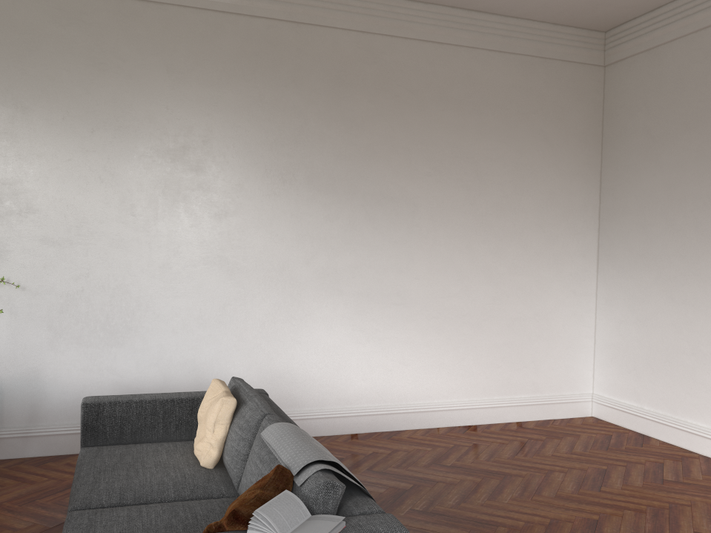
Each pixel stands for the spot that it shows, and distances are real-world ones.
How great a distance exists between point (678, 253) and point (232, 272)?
3966 mm

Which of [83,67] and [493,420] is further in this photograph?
[493,420]

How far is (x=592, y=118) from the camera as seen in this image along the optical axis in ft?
22.5

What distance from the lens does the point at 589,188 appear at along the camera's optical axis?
6.85m

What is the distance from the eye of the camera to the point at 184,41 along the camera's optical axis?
5462mm

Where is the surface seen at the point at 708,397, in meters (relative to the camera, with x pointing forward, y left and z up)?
(5.57, -3.00, -1.12)

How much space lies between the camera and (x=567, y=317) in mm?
6799

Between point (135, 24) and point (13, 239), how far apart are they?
6.41ft

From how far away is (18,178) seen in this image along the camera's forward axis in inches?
199

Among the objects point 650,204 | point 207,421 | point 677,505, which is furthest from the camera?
point 650,204

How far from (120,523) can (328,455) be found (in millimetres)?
1025

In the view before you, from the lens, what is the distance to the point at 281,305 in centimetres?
578

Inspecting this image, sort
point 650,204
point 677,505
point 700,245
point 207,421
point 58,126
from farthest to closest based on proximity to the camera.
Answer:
point 650,204, point 700,245, point 58,126, point 677,505, point 207,421

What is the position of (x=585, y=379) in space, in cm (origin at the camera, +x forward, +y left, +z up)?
(689, -242, -119)

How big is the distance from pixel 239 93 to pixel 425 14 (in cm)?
192

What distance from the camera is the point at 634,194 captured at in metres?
6.44

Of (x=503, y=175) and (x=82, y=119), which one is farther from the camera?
(x=503, y=175)

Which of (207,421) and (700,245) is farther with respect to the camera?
(700,245)

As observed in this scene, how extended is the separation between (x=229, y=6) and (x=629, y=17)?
381 cm

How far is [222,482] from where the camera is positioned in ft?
11.8

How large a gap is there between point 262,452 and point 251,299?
2.67 meters

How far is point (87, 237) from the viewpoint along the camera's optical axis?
206 inches

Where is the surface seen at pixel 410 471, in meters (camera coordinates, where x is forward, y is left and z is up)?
(4.97, -0.42, -1.56)
